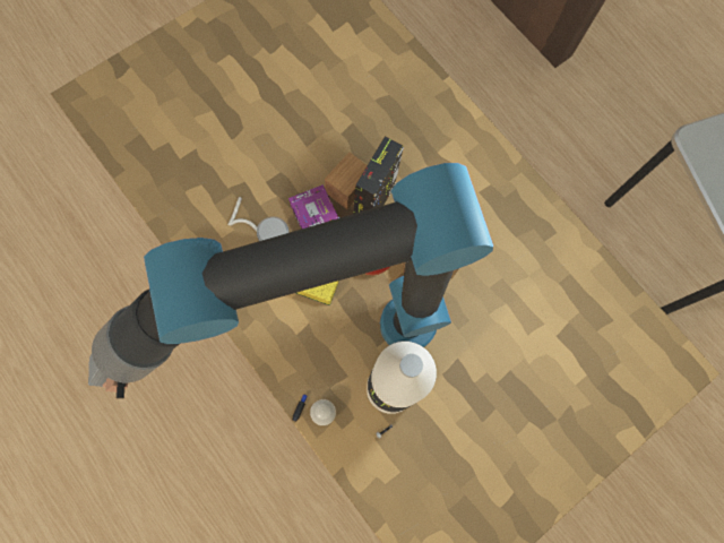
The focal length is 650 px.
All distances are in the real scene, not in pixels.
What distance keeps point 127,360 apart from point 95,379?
11.7 centimetres

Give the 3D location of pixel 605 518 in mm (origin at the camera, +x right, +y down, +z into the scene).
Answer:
(690, 699, 1828)

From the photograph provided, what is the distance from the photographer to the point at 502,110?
85.37 inches

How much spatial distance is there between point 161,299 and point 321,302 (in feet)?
1.90

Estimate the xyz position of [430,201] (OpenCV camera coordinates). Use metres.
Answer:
(0.063, -0.064, 0.590)

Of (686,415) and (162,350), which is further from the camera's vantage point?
(686,415)

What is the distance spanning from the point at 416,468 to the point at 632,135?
1.55m

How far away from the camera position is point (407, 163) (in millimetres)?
1261

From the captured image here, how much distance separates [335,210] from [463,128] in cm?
31.7

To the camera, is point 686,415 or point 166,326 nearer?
point 166,326

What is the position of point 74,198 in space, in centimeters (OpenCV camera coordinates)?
(-89.9, -22.8, 201.7)

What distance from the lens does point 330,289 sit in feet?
3.76

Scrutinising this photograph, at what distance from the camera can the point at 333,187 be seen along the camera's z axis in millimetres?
1181

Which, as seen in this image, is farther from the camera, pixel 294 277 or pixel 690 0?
pixel 690 0

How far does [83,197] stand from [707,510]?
2080mm

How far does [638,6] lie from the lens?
230.6 cm

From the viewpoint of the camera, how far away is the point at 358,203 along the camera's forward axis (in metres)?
1.12

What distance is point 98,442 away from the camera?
71.81 inches

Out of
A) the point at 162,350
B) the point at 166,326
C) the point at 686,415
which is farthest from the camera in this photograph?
the point at 686,415

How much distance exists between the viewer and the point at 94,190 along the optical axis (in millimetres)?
2028

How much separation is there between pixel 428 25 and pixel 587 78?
1.897 ft

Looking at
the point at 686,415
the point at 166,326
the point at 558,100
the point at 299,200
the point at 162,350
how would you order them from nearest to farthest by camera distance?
the point at 166,326 → the point at 162,350 → the point at 299,200 → the point at 686,415 → the point at 558,100

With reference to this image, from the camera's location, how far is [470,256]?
61.2cm
